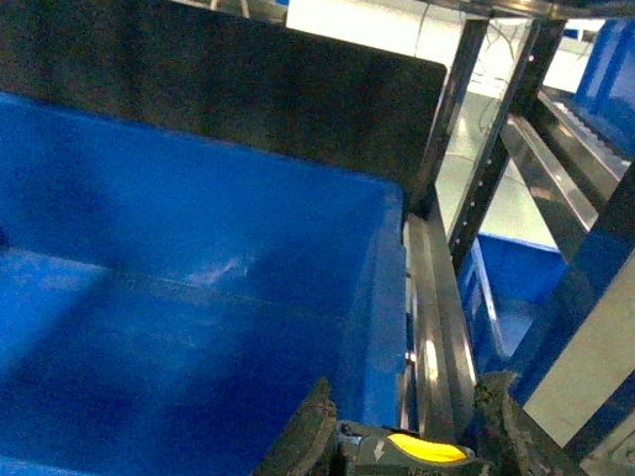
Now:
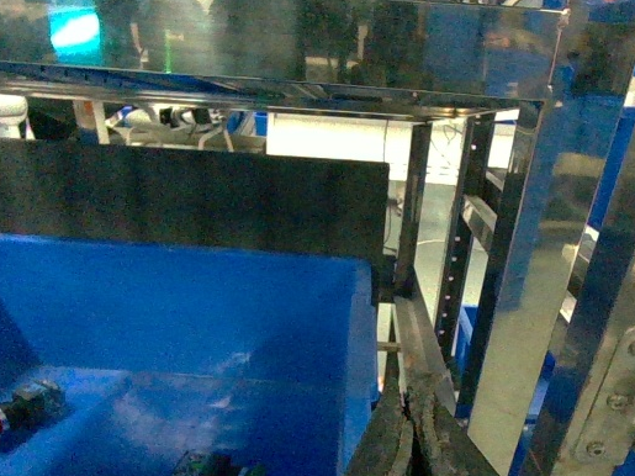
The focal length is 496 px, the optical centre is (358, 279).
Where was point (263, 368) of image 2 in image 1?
[261, 287]
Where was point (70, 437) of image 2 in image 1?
[38, 337]
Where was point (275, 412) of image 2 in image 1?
[270, 338]
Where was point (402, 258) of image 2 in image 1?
[425, 173]
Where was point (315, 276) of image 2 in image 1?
[335, 193]
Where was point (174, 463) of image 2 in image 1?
[152, 383]
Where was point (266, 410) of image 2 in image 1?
[261, 334]
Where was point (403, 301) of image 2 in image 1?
[418, 221]
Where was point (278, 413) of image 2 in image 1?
[272, 340]
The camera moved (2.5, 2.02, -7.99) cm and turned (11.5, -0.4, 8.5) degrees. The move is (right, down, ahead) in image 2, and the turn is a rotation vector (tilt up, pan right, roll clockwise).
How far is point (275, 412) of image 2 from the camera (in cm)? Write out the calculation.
In image 1: (270, 338)
Lens distortion: small
Without the rotation = (270, 338) rotated by (-11.5, 0.4, -8.5) degrees = (287, 455)
Shift in y = 455 - 412 = 43 px
Pixels from centre = 455 - 279 = 176 px
Depth = (focal length × move down - pixels from centre × move ahead) / shift = (496 × 2.02 - 176 × (-7.99)) / 43 = (1001.92 - (-1406.24)) / 43 = 2408.16 / 43 = 56.0 cm
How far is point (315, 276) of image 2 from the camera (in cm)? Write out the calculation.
In image 1: (335, 193)
Lens distortion: small
Without the rotation = (335, 193) rotated by (-11.5, 0.4, -8.5) degrees = (334, 297)
Shift in y = 297 - 276 = 21 px
Pixels from centre = 297 - 279 = 18 px
Depth = (focal length × move down - pixels from centre × move ahead) / shift = (496 × 2.02 - 18 × (-7.99)) / 21 = (1001.92 - (-143.82)) / 21 = 1145.74 / 21 = 54.6 cm
